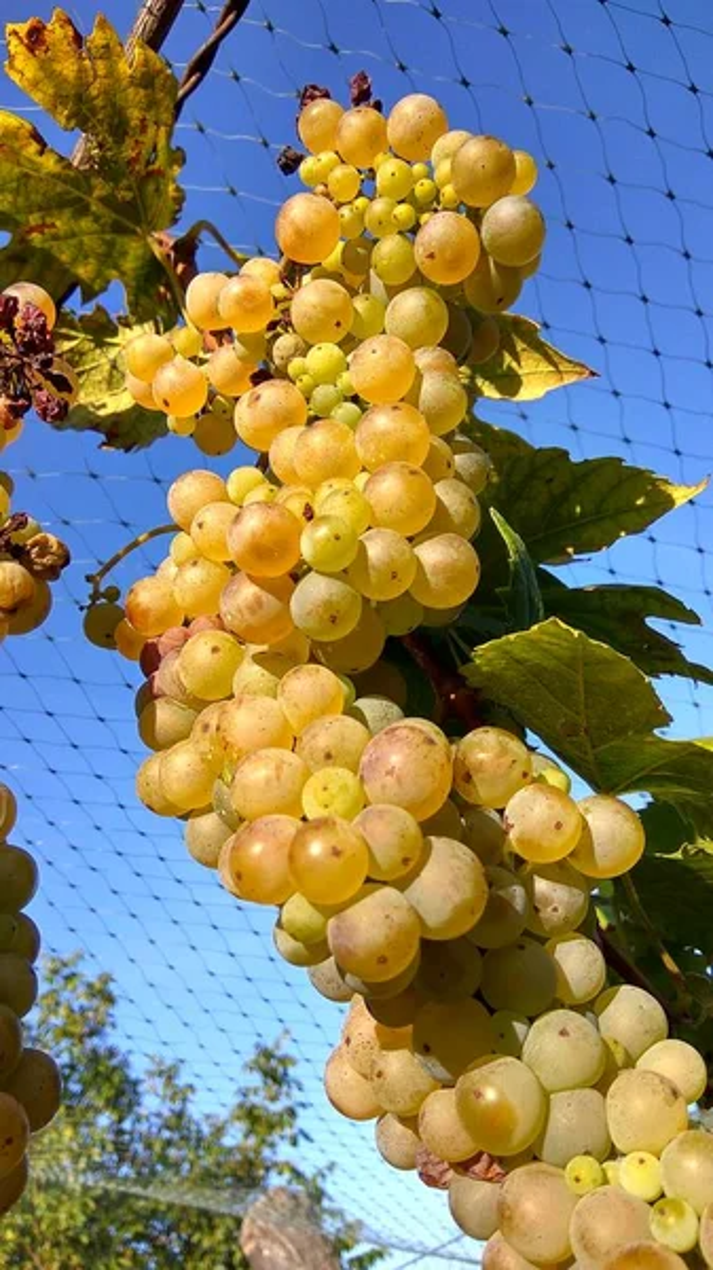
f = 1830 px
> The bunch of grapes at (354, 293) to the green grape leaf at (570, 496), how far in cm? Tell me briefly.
Roughly 6.9 cm in a straight line.
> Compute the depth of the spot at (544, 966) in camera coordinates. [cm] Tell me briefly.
Close to 30.6 cm.
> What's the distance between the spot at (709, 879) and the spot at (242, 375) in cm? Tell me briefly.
~14.2 cm
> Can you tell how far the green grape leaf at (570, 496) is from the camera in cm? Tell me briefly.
40.7 cm from the camera.
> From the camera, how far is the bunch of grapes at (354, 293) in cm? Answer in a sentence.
It's about 37.6 cm away.
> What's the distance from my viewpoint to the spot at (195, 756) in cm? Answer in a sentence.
The spot at (195, 756) sits about 33.3 cm away.
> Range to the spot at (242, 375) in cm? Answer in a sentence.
I'd say 37.9 cm.
